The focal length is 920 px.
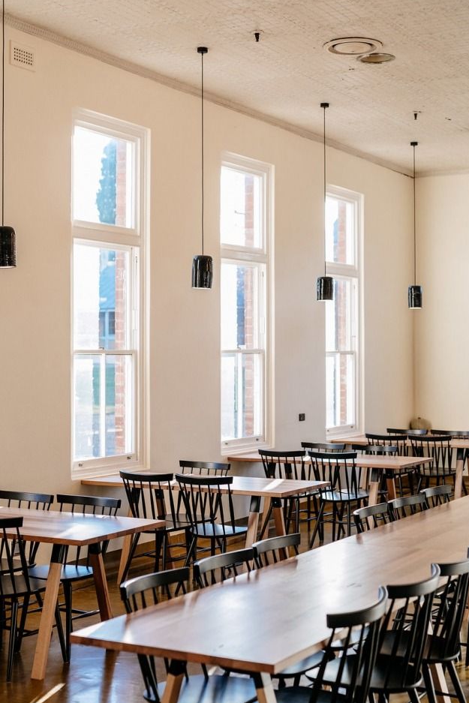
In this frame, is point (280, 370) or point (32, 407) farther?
point (280, 370)

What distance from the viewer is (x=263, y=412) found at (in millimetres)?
8527

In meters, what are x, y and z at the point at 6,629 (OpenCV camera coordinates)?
(-1.16, 1.41, 4.73)

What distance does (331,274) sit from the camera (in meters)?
9.64

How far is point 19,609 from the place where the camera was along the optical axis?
18.4 feet

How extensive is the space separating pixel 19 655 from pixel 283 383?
4.43 metres

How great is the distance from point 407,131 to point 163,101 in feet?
9.94

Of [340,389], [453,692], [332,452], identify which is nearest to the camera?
[453,692]

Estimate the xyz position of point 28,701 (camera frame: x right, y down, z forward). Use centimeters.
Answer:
(-91, 155, 412)

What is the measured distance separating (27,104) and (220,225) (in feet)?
7.82

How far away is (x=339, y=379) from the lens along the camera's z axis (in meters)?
9.95

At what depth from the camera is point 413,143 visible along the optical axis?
9.71m

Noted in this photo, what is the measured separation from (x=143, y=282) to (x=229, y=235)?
1398mm

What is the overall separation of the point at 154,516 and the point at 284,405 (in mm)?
2490

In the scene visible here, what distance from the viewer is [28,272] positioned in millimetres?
6002

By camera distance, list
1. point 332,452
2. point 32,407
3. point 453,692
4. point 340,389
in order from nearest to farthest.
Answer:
1. point 453,692
2. point 32,407
3. point 332,452
4. point 340,389

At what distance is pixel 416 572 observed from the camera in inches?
138

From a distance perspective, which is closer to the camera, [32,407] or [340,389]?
[32,407]

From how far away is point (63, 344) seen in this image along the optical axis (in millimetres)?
6268

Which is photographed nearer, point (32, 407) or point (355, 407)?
point (32, 407)

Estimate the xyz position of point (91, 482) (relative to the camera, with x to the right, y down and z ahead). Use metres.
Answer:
(-0.98, 0.91, 6.40)

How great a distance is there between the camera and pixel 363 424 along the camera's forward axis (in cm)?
1016

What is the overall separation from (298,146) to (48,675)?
5.92 metres
